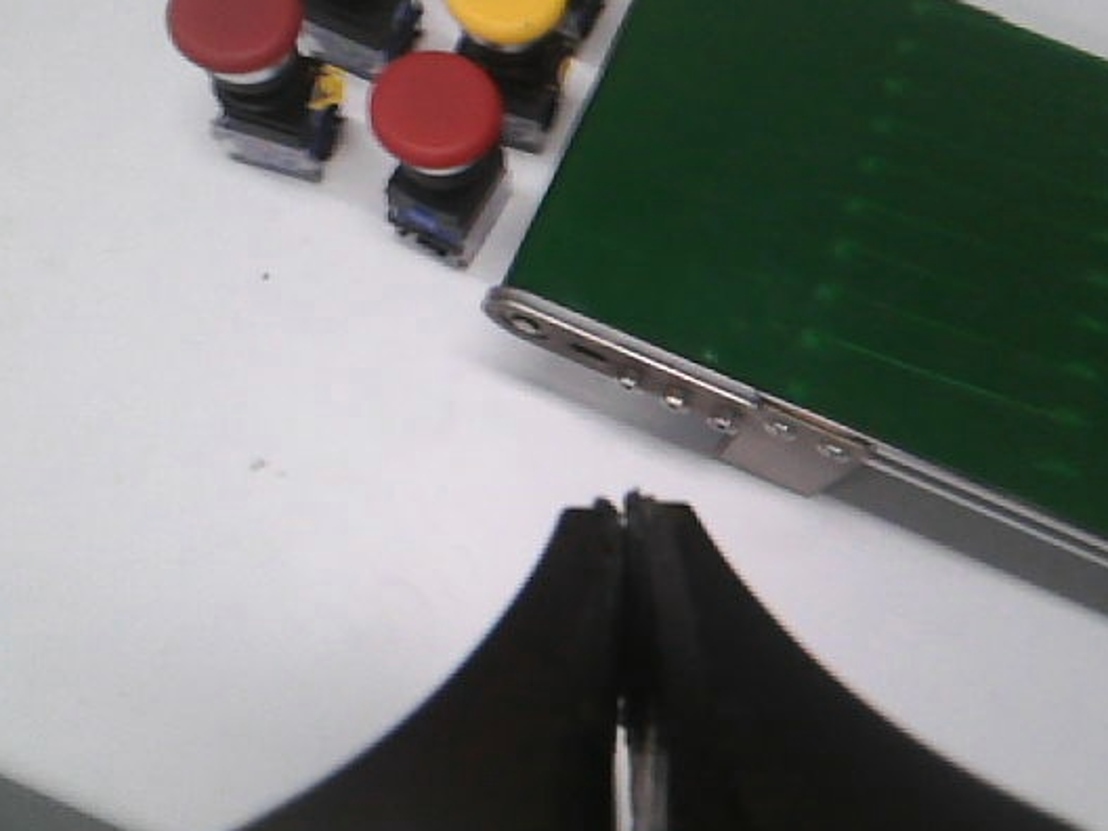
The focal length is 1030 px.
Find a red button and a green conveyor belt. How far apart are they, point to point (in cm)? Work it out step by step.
Red button: at (236, 15), depth ~ 29.9 cm
Green conveyor belt: at (922, 221), depth ~ 30.5 cm
Offset in the image plane ~ 20.8 cm
Depth offset = 30.5 - 29.9 = 0.6 cm
Total distance = sqrt(offset in the image plane**2 + depth offset**2) = sqrt(20.8**2 + 0.6**2) = 20.8 cm
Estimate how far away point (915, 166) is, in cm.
31.0
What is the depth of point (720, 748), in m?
0.069
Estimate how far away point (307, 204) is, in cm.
36.2
